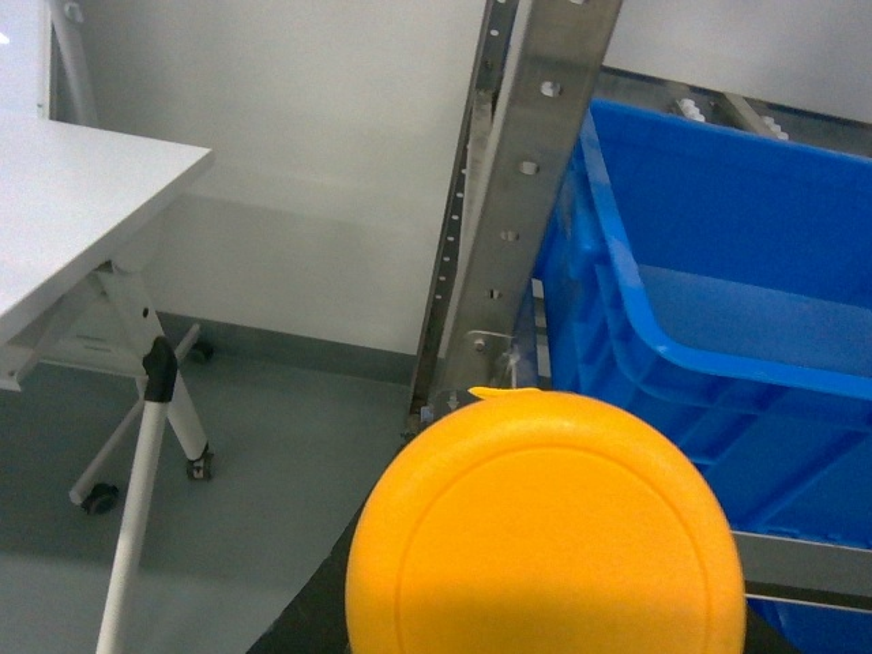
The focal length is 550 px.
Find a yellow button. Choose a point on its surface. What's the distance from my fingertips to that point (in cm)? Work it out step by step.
Where the fingertips would meet: pixel (494, 470), depth: about 10.1 cm
Yellow button: pixel (540, 523), depth: about 6.2 cm
Forward = object depth - fingertip depth = 6.2 - 10.1 = -3.9 cm
Right of the fingertips: about 0.2 cm
Down from the fingertips: about -0.3 cm
Total distance = sqrt(forward^2 + right^2 + down^2) = sqrt((-3.9)^2 + 0.2^2 + (-0.3)^2) = 3.9 cm
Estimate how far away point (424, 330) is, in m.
1.164
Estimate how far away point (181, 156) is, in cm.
76.4
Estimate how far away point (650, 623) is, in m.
0.063
